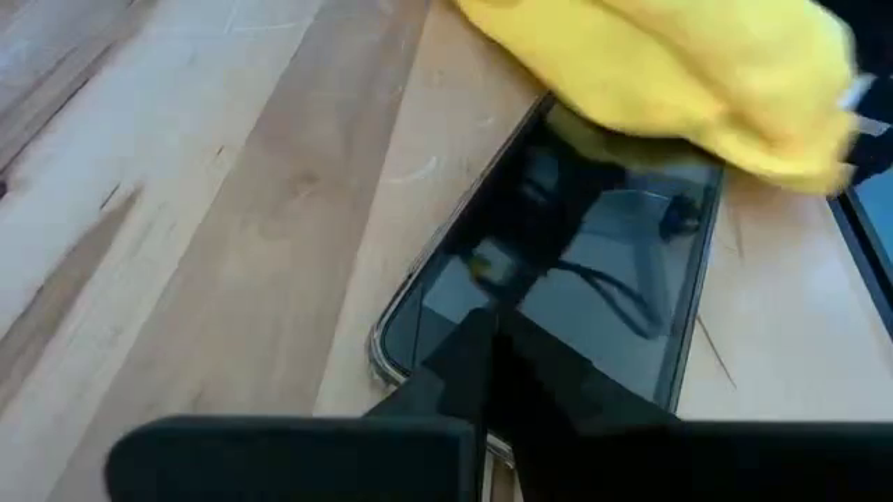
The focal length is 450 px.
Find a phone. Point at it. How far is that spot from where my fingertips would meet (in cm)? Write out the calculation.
Where the fingertips would meet: at (492, 334), depth ~ 11.0 cm
Phone: at (572, 243), depth ~ 12.8 cm
Ahead = object depth - fingertip depth = 12.8 - 11.0 = 1.8 cm
Right of the fingertips ~ 2.4 cm
Down from the fingertips ~ -2.3 cm
Distance = sqrt(ahead**2 + right**2 + down**2) = sqrt(1.8**2 + 2.4**2 + (-2.3)**2) = 3.8 cm
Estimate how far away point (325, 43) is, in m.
0.164
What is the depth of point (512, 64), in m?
0.171
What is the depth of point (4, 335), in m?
0.093
